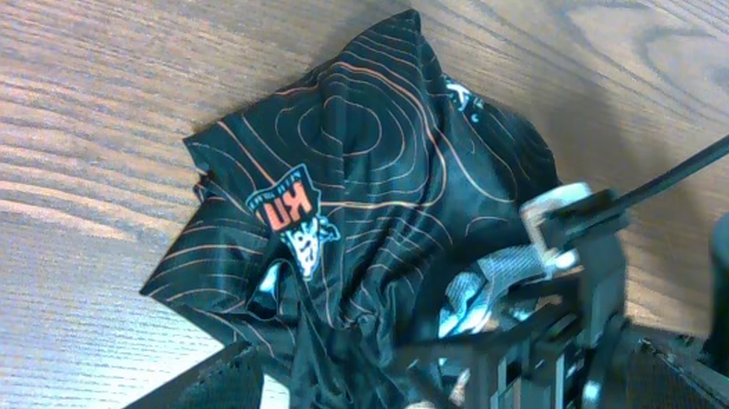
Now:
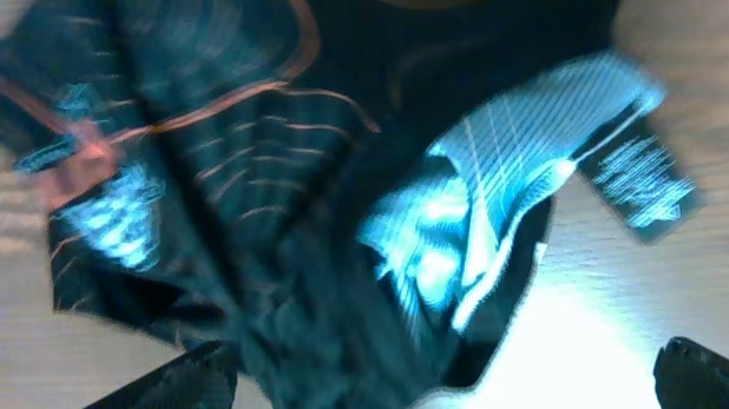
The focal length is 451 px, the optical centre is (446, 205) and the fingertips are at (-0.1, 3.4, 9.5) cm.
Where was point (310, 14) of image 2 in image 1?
[447, 181]
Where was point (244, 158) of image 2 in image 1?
[374, 234]
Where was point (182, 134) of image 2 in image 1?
[357, 212]
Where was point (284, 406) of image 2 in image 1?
[311, 402]
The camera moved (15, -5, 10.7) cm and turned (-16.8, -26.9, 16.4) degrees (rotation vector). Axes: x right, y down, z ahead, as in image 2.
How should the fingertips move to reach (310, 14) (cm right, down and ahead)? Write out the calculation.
Same point in image 1: (447, 181)
Lens distortion: small
Corrected for the turn = (447, 181) rotated by (16.8, 26.9, -16.4) degrees = (652, -4)
Parallax in x = 652 − 310 = 342 px
Pixels from centre = 652 − 446 = 206 px
Depth = (focal length × move right − pixels from centre × move ahead) / parallax = (451 × 15 − 206 × 10.7) / 342 = (6765 − 2204.2) / 342 = 4560.8 / 342 = 13.3 cm
Right of the camera = (x − centre x) × depth / focal length = (310 − 446) × 13.3 / 451 = -4.0 cm
Down from the camera = (y − centre y) × depth / focal length = (14 − 205) × 13.3 / 451 = -5.6 cm
From the fingertips = (right, down, depth) − fingertips = (-4.0, -5.6, 13.3) − (-0.1, 3.4, 9.5) = (-3.9, -9.0, 3.8) cm
Is that point where the fingertips would close? no
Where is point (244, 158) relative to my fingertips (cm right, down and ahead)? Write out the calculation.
Same point in image 1: (374, 234)
Lens distortion: small
Corrected for the turn = (374, 234) rotated by (16.8, 26.9, -16.4) degrees = (582, 86)
Parallax in x = 582 − 244 = 338 px
Pixels from centre = 582 − 446 = 136 px
Depth = (focal length × move right − pixels from centre × move ahead) / parallax = (451 × 15 − 136 × 10.7) / 338 = (6765 − 1455.2) / 338 = 5309.8 / 338 = 15.7 cm
Right of the camera = (x − centre x) × depth / focal length = (244 − 446) × 15.7 / 451 = -7.0 cm
Down from the camera = (y − centre y) × depth / focal length = (158 − 205) × 15.7 / 451 = -1.6 cm
From the fingertips = (right, down, depth) − fingertips = (-7.0, -1.6, 15.7) − (-0.1, 3.4, 9.5) = (-6.9, -5.0, 6.2) cm
Is that point where the fingertips would close? no
